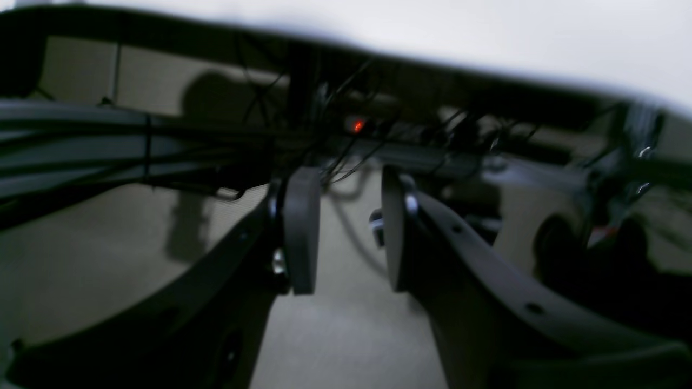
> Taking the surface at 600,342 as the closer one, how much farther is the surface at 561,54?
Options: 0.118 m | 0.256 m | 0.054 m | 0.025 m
0.118 m
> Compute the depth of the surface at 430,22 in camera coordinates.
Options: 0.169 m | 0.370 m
0.169 m
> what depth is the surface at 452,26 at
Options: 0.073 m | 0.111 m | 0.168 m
0.168 m
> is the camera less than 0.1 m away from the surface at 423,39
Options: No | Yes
No
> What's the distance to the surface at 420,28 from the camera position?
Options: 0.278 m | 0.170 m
0.170 m
